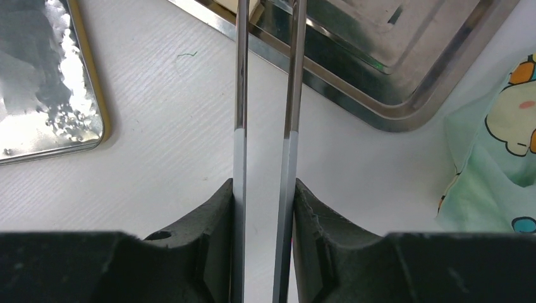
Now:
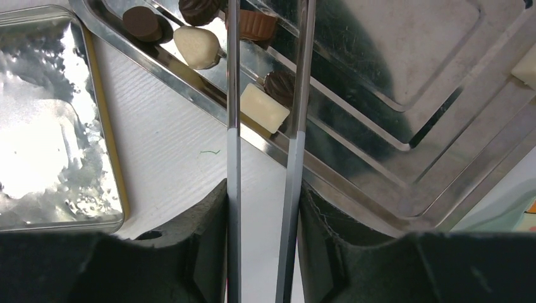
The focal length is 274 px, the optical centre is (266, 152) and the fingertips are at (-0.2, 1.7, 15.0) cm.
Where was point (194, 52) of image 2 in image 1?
out of view
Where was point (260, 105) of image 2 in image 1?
out of view
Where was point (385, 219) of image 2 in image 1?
[371, 107]
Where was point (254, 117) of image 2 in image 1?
[229, 6]
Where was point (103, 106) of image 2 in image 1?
[76, 13]
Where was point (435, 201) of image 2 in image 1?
[419, 85]
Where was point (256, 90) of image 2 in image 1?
out of view
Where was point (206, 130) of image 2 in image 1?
[182, 31]
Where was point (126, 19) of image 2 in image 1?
out of view
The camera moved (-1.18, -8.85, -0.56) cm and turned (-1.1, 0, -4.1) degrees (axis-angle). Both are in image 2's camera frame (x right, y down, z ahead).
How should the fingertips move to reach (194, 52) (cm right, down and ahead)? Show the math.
Match in image 1: out of view, so can't triangulate
Estimated depth ≈ 19.2 cm
Right of the camera = (x − centre x) × depth / focal length = (194 − 266) × 19.2 / 274 = -5.0 cm
Down from the camera = (y − centre y) × depth / focal length = (52 − 152) × 19.2 / 274 = -7.0 cm
From the fingertips = (right, down, depth) − fingertips = (-5.0, -7.0, 19.2) − (-0.2, 1.7, 15.0) = (-4.8, -8.7, 4.2) cm
Between the fingers? no
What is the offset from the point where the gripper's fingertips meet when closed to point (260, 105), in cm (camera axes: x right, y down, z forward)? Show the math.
Match in image 1: out of view, so can't triangulate
Estimated depth ≈ 19.8 cm
Right of the camera = (x − centre x) × depth / focal length = (260 − 266) × 19.8 / 274 = -0.4 cm
Down from the camera = (y − centre y) × depth / focal length = (105 − 152) × 19.8 / 274 = -3.4 cm
From the fingertips = (right, down, depth) − fingertips = (-0.4, -3.4, 19.8) − (-0.2, 1.7, 15.0) = (-0.2, -5.1, 4.8) cm
Between the fingers? no
